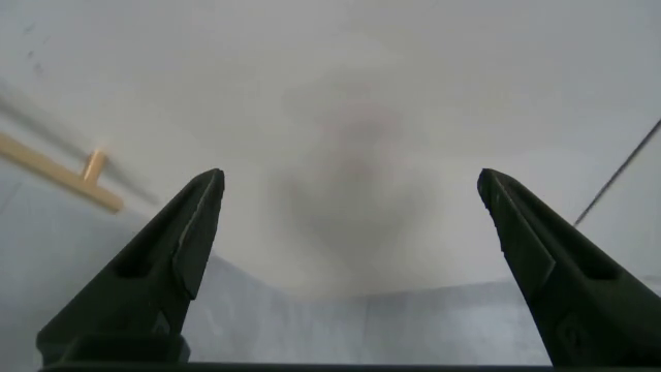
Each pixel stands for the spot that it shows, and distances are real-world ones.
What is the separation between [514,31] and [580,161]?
0.470ft

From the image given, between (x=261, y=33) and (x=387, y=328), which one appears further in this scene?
(x=387, y=328)

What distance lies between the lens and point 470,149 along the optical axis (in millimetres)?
282

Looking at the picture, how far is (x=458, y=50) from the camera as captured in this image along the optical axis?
205 millimetres

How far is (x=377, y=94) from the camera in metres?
0.250

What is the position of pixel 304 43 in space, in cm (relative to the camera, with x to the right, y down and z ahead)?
(-1.6, -9.3, 22.3)

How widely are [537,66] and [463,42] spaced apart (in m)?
0.048

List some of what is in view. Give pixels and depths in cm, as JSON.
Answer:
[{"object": "door", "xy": [351, 93], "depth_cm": 25.3}]

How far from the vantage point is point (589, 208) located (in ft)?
1.062

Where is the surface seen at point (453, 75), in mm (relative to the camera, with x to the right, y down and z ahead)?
(82, -72, 222)

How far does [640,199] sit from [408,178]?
20.0 cm

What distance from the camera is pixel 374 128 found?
0.282 meters

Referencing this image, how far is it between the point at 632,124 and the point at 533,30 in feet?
0.361

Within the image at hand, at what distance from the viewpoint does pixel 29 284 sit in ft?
2.082

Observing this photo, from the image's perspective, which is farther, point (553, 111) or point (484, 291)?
point (484, 291)

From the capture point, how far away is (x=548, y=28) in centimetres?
18.2

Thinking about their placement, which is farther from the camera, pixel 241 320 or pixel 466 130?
pixel 241 320

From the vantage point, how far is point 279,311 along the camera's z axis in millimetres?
788
